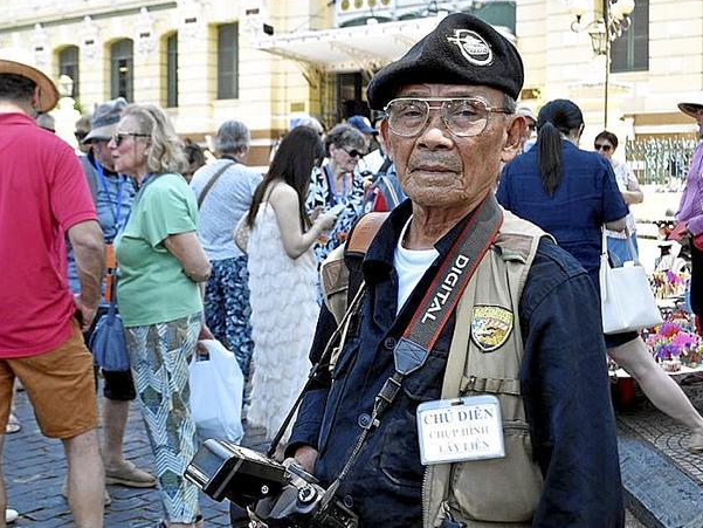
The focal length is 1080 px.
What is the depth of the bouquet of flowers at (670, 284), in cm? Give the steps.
Opposite edges: (652, 284), (688, 284)
Real size ≈ 31.9 cm
Size in pixels = 688 - 652 = 36 px
Distance from the camera = focal length · real size / size in pixels = 1080 · 31.9 / 36 = 957.0 cm
